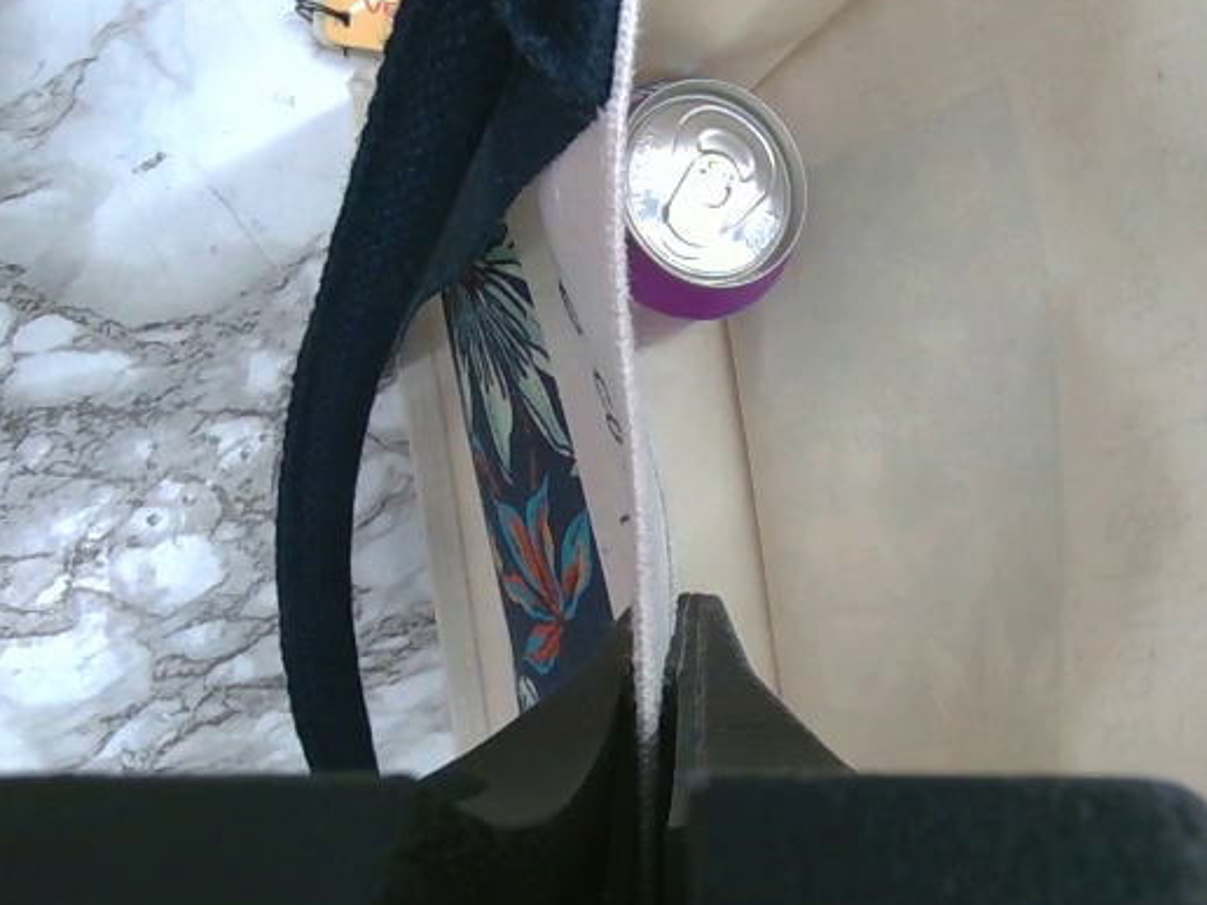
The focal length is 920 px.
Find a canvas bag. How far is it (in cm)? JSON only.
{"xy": [1070, 405], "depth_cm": 25.5}
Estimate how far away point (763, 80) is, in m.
0.285
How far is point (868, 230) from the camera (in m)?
0.288
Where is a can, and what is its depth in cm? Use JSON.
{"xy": [716, 178], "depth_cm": 24.0}
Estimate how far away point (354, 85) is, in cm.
30.8
